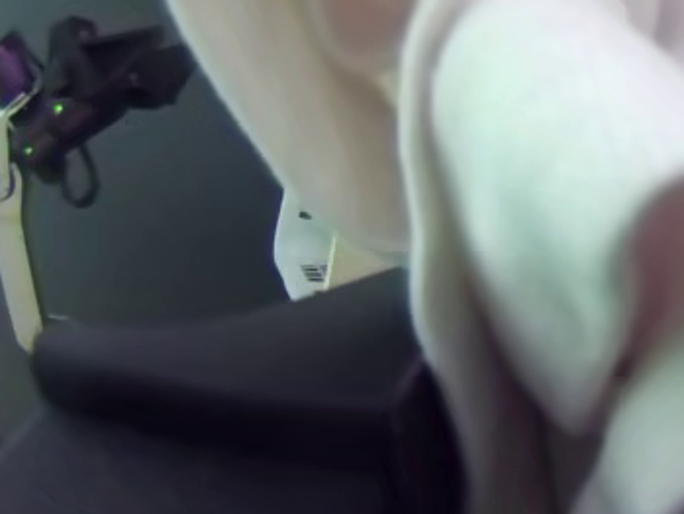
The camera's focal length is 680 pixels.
Out of the point at column 175, row 405 and the point at column 496, row 356, the one further from the camera is the point at column 496, row 356.
When the point at column 104, row 281 and the point at column 481, row 312 are compared by camera distance, the farther is the point at column 104, row 281.
The depth of the point at column 0, row 177 is 21.9 inches.
The camera depth at the point at column 59, row 169 is 22.7 inches.
Looking through the camera, the point at column 98, row 261 is about 71.2 inches away.
Going straight from the point at column 104, row 281 to the point at column 175, row 405 covers 74.6 inches.
